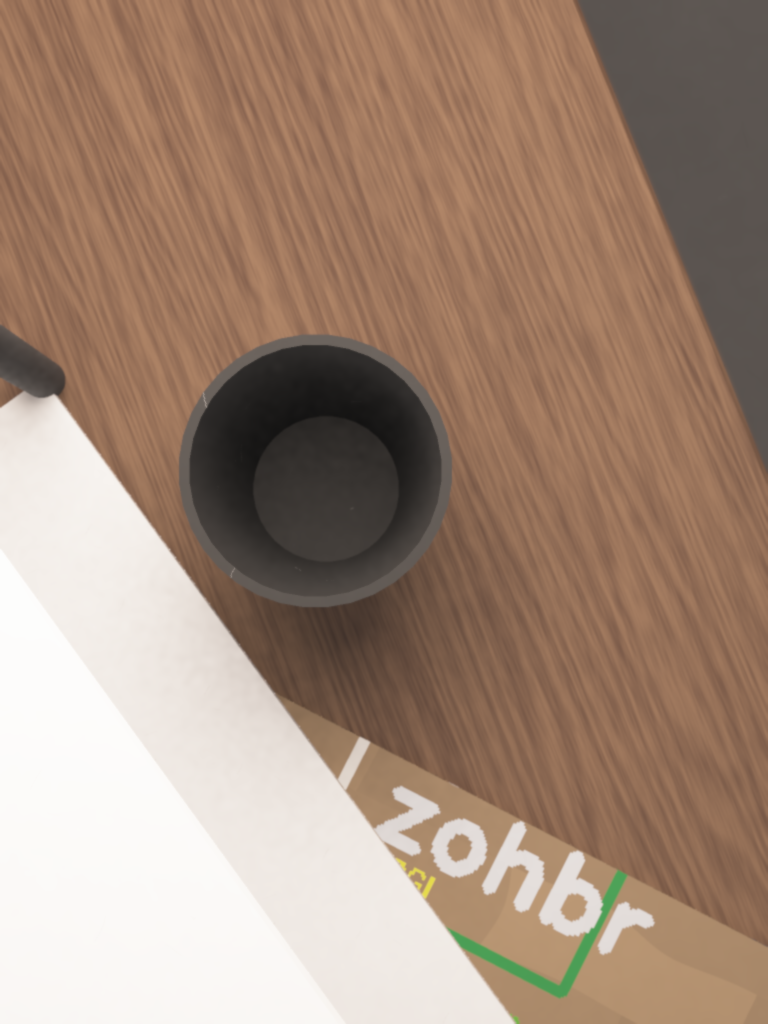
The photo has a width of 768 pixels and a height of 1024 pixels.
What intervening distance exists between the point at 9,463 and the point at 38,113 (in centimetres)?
11.9

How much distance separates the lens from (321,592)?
543mm

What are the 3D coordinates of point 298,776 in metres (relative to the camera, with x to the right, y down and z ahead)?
(-0.028, 0.086, 0.618)

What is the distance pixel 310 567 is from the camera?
1.985ft

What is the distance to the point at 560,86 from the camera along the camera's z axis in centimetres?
63.8

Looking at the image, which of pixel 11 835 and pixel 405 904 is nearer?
pixel 11 835

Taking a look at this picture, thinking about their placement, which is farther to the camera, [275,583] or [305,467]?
[305,467]

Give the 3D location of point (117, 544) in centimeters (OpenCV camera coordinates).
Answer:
(-8.7, 1.1, 62.2)

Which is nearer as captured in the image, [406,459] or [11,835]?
[11,835]

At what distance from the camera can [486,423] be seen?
63.3 centimetres

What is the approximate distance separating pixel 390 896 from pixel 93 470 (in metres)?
0.169

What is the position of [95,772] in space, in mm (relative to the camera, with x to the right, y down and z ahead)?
(-49, 44, 320)

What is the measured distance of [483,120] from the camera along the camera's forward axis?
637 millimetres

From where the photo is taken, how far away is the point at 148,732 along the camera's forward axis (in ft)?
2.030

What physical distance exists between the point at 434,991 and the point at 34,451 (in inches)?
8.62

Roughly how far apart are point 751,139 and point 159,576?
3.253 feet

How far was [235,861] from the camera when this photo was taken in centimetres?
61.7

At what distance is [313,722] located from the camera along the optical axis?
2.053 feet

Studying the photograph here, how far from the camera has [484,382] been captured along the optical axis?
2.078 feet

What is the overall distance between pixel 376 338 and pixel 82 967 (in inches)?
13.64

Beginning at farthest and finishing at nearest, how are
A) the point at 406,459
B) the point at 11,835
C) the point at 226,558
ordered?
1. the point at 406,459
2. the point at 226,558
3. the point at 11,835

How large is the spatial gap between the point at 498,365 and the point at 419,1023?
217mm

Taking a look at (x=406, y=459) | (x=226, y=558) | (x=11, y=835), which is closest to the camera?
(x=11, y=835)
